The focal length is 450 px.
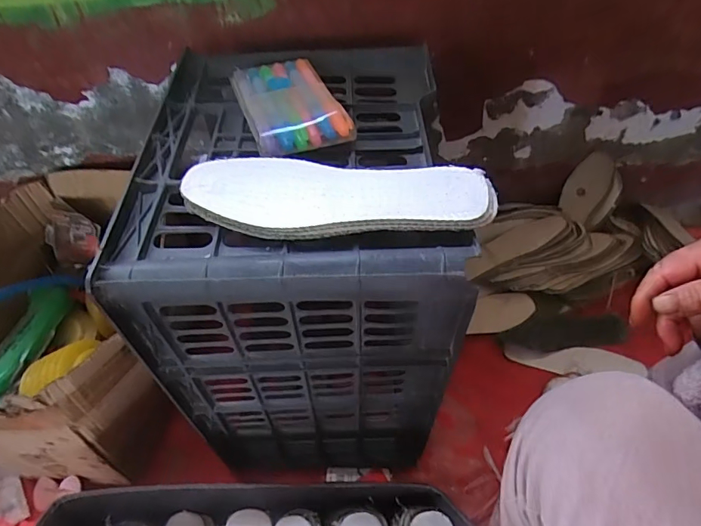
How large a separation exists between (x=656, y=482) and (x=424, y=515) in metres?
0.317

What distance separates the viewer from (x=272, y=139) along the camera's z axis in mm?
394

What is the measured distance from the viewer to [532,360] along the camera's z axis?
77.3cm

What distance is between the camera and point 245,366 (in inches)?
16.51

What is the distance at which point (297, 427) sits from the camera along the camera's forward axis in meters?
0.557

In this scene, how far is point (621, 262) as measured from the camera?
0.839 meters

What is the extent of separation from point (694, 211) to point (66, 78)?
1.204m

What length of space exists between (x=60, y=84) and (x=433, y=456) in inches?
29.66

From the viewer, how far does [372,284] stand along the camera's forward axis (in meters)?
0.317

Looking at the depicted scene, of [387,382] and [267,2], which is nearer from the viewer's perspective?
[387,382]

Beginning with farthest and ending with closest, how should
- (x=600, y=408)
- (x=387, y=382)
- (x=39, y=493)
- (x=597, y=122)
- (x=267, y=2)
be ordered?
(x=597, y=122), (x=39, y=493), (x=267, y=2), (x=387, y=382), (x=600, y=408)

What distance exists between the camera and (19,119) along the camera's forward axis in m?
0.661

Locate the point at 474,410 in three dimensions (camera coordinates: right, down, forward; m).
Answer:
(0.190, 0.227, 0.699)

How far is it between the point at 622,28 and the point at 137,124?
0.732 meters

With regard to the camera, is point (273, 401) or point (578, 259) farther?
point (578, 259)

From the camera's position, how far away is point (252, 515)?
53.8cm

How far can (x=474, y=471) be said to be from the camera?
667mm

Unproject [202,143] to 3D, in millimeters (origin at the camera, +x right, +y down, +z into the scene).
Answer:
(-235, -188, 718)

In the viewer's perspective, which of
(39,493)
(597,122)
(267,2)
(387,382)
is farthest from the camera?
(597,122)

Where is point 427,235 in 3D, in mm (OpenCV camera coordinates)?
(57, -20, 336)

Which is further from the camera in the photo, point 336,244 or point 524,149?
point 524,149

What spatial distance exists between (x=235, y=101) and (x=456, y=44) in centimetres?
35.6

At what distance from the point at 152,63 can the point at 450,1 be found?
41.1 cm
